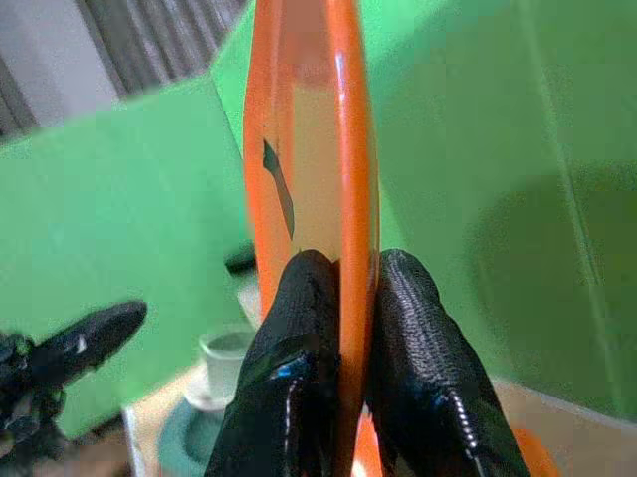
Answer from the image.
What is the distance between the camera and the spot at (353, 133)? 6.1 centimetres
Roughly how far is the spot at (405, 260) from the spot at (110, 252) in the actual scene? 69.0 centimetres
Is the spot at (128, 143) more in the foreground than the spot at (361, 100)? no
If you measured from the camera, would the spot at (78, 237) or the spot at (399, 345) be closer? the spot at (399, 345)
Work out whether the spot at (405, 260) or the spot at (110, 252) is the more distant one. the spot at (110, 252)
